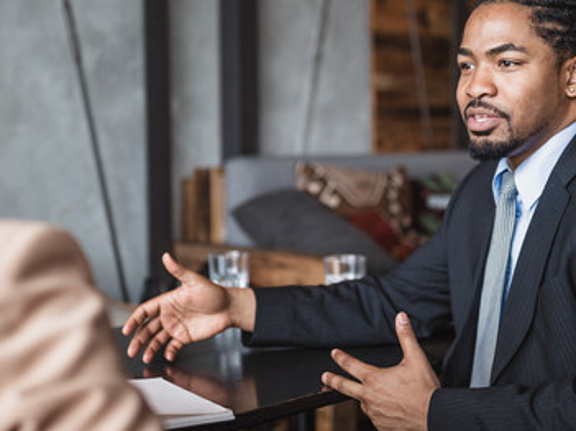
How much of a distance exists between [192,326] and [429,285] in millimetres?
501

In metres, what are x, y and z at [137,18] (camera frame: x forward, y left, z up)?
(3.98, 0.67, 0.87)

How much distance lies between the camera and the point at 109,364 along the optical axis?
0.78 meters

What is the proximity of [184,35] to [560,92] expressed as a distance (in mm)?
2798

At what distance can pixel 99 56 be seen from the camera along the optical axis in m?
3.89

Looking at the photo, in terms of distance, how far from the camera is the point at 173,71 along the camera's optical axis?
4.17 metres

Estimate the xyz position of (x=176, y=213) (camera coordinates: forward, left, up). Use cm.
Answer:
(424, 52, 1)

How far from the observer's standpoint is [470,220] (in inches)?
68.4

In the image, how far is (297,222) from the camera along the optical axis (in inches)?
148

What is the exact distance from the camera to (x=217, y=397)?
1390 millimetres

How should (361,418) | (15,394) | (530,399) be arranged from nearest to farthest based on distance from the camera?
1. (15,394)
2. (530,399)
3. (361,418)

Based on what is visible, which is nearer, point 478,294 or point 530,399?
point 530,399

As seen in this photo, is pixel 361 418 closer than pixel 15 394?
No

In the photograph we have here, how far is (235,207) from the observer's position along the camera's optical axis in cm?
405

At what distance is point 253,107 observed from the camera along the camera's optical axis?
170 inches

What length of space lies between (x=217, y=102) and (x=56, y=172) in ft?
2.95

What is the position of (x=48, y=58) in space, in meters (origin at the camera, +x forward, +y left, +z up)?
(3.72, 0.98, 0.65)

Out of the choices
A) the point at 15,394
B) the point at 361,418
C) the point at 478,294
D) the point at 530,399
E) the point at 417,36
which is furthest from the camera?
the point at 417,36

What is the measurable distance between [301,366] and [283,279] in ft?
5.94

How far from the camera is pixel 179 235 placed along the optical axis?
13.9ft

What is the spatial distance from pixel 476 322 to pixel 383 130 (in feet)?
11.3

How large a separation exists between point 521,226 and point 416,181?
3068mm

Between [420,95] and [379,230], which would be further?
[420,95]
